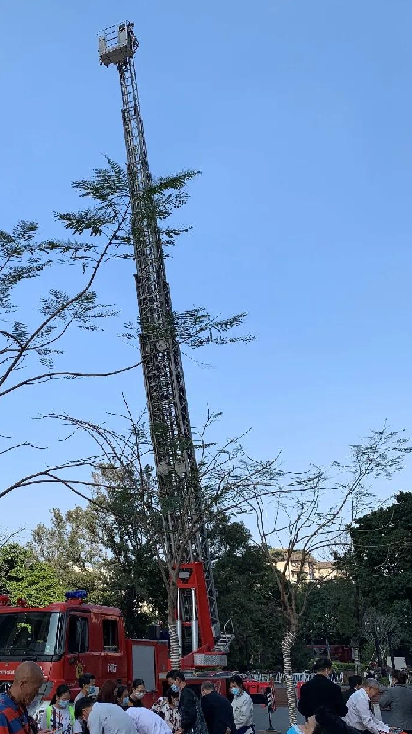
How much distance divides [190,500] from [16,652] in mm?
6161

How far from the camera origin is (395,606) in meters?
42.5

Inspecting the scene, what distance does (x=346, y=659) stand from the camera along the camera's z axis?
6102 cm

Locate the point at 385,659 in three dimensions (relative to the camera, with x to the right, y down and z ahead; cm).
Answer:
(1164, 1903, 4637)

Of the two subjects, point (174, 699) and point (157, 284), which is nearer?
point (174, 699)

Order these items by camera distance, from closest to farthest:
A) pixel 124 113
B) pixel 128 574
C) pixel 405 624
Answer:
pixel 124 113 → pixel 128 574 → pixel 405 624

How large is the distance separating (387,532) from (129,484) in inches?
1165

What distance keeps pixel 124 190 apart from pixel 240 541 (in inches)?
1256

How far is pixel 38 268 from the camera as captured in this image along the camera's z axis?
30.6 ft

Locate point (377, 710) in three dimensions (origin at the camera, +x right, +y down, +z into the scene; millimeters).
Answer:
(5167, 10305, 21386)

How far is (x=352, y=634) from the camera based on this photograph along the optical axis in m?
44.1

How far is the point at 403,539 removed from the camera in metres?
22.0

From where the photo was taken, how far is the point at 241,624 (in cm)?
3822

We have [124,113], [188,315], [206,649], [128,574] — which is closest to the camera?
[188,315]

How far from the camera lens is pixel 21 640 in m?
11.6

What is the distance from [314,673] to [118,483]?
14.7 metres

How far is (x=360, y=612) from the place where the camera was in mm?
41026

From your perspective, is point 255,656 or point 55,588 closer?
point 55,588

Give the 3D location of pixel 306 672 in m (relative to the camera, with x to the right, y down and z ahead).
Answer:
(5.53, 16.85, 39.21)

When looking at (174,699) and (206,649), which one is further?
(206,649)

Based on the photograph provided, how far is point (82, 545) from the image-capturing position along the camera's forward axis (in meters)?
39.7

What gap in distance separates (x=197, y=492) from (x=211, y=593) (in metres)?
6.87

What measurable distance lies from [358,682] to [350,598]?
118ft
